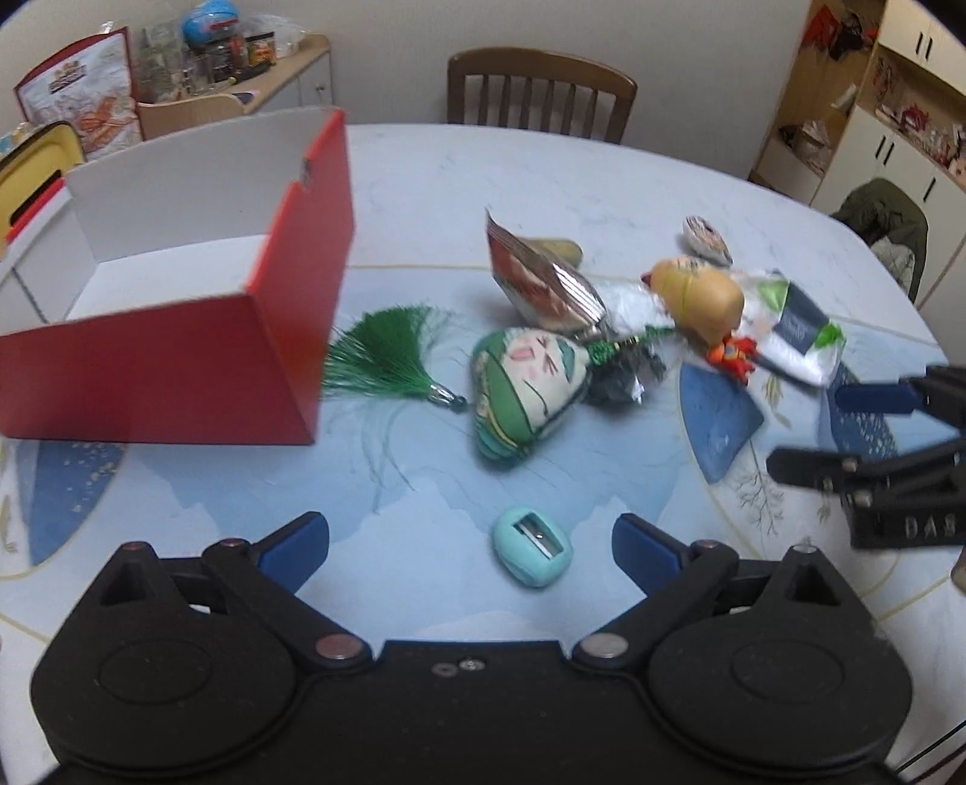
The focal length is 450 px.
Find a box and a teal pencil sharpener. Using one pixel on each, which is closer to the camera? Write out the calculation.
Box: at (169, 282), depth ≈ 30.0 cm
Teal pencil sharpener: at (531, 546), depth ≈ 19.3 cm
Depths: 19.3 < 30.0
Closer: teal pencil sharpener
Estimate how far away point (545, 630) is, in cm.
18.9
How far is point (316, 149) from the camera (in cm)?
21.3
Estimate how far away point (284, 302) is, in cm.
17.9
